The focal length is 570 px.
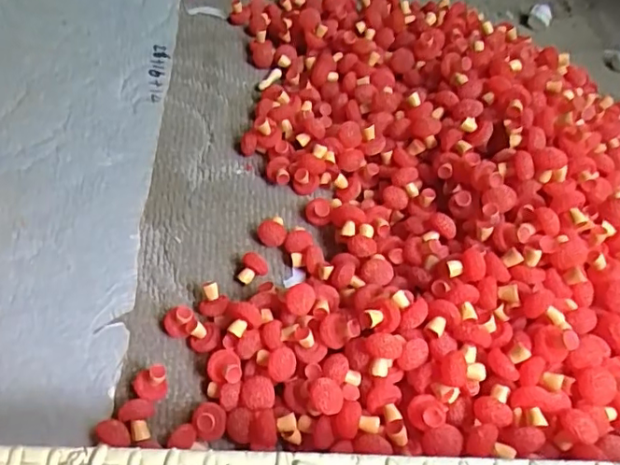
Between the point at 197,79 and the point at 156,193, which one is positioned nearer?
the point at 156,193

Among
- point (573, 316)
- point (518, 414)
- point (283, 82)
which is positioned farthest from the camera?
point (283, 82)

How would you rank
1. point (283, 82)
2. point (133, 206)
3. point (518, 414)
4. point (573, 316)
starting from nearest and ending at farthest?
1. point (518, 414)
2. point (573, 316)
3. point (133, 206)
4. point (283, 82)

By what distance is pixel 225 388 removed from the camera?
0.359 m

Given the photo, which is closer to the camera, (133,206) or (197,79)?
(133,206)

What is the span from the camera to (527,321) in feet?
1.246

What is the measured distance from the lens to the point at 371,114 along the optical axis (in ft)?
1.585

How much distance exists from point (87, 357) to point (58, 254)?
8.7 centimetres

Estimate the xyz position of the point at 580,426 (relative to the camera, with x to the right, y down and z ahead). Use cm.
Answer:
(15.6, 11.2, 34.0)

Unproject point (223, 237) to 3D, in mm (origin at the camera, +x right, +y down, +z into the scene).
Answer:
(-68, 4, 445)

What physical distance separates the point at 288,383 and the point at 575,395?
0.178 m

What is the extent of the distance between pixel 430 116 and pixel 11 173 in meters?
0.344

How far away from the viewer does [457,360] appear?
1.117 feet

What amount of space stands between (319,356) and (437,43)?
11.84 inches

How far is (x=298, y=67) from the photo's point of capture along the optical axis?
0.542m

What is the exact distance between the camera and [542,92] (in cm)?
45.7

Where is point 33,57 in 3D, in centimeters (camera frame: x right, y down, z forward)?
(-26.6, -16.9, 52.9)

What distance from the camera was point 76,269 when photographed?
1.347 ft

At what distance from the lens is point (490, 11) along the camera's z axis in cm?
66.7

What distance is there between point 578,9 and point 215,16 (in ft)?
1.360

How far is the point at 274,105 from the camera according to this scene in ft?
1.663

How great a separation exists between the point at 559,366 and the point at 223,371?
0.210 meters
